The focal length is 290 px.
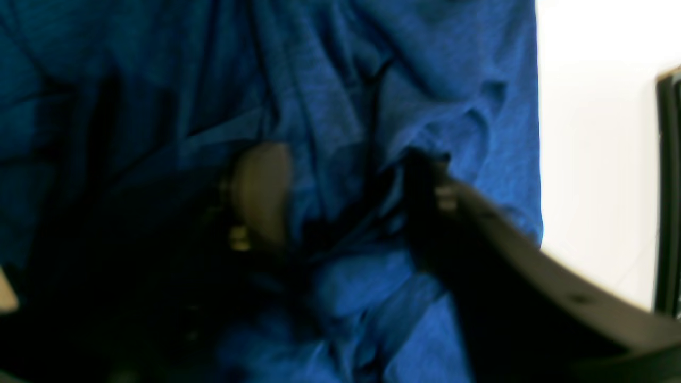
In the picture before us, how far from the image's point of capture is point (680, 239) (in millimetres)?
254
